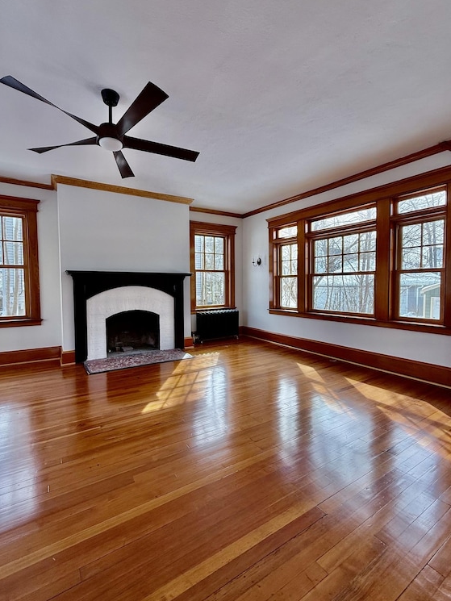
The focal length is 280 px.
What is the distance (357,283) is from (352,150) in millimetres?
1931

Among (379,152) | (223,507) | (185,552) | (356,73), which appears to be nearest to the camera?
(185,552)

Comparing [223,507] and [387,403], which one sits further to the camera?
[387,403]

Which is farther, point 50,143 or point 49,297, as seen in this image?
point 49,297

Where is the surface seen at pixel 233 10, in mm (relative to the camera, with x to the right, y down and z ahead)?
(43, -1715, 1672)

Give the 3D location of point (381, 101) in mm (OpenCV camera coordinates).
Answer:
(1376, -1772, 2578)

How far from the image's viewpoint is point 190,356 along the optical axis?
497 cm

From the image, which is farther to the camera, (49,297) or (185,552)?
(49,297)

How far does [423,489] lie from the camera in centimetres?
183

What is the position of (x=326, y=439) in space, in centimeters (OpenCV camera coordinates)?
(82, 114, 237)

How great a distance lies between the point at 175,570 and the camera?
1.27 metres

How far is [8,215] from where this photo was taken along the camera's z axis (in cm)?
427

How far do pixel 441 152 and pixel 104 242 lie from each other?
4.80m

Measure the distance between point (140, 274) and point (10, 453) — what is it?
326 cm

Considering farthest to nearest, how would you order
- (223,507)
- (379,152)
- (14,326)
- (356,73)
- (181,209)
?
1. (181,209)
2. (14,326)
3. (379,152)
4. (356,73)
5. (223,507)

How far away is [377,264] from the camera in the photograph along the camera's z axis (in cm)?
418

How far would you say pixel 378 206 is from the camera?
163 inches

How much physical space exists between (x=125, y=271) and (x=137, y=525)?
3.94 meters

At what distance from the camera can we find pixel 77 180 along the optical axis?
4288 mm

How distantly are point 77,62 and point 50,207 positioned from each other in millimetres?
3178

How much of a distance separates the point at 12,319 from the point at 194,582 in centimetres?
463

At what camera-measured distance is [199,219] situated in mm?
6068

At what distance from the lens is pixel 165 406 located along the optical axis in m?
2.95
